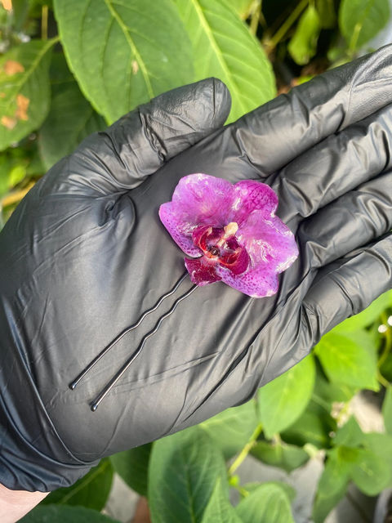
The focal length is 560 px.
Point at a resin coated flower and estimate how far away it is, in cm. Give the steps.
Pixel: (229, 233)
Endpoints: (175, 190), (282, 270)
Size in pixels = √((282 − 175)² + (270 − 190)²) = 134 px
True size ≈ 4.2 cm
Depth = focal length × true size / size in pixels = 560 × 4.2 / 134 = 17.6 cm
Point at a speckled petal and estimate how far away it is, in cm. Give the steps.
Pixel: (196, 207)
Endpoints: (171, 236), (222, 180)
Size in pixels = √((222 − 171)² + (236 − 180)²) = 76 px
True size ≈ 2.4 cm
Depth = focal length × true size / size in pixels = 560 × 2.4 / 76 = 17.7 cm
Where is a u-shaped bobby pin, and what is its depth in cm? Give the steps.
Pixel: (140, 346)
Endpoints: (91, 407), (187, 271)
Size in pixels = √((187 − 91)² + (407 − 271)²) = 166 px
True size ≈ 4.9 cm
Depth = focal length × true size / size in pixels = 560 × 4.9 / 166 = 16.5 cm
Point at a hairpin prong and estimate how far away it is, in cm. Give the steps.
Pixel: (138, 350)
Endpoints: (91, 408), (193, 285)
Size in pixels = √((193 − 91)² + (408 − 285)²) = 160 px
True size ≈ 4.8 cm
Depth = focal length × true size / size in pixels = 560 × 4.8 / 160 = 16.8 cm
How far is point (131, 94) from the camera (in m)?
0.19
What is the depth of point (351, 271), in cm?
18.4
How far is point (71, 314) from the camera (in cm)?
17.0
